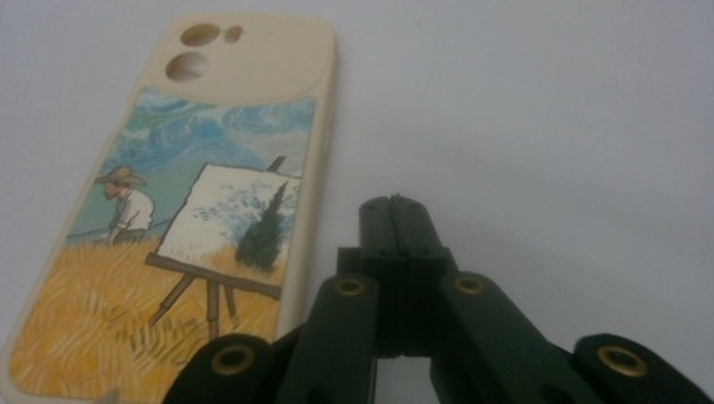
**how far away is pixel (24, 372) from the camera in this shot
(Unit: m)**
0.099

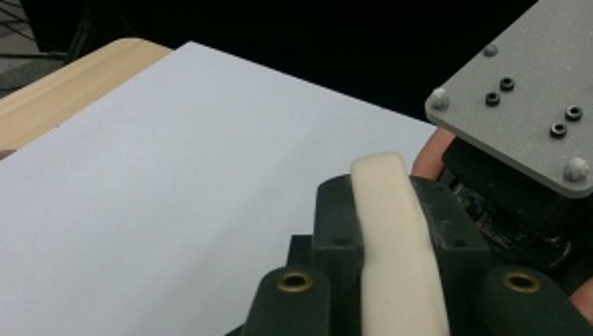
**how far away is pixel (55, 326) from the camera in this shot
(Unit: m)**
0.278

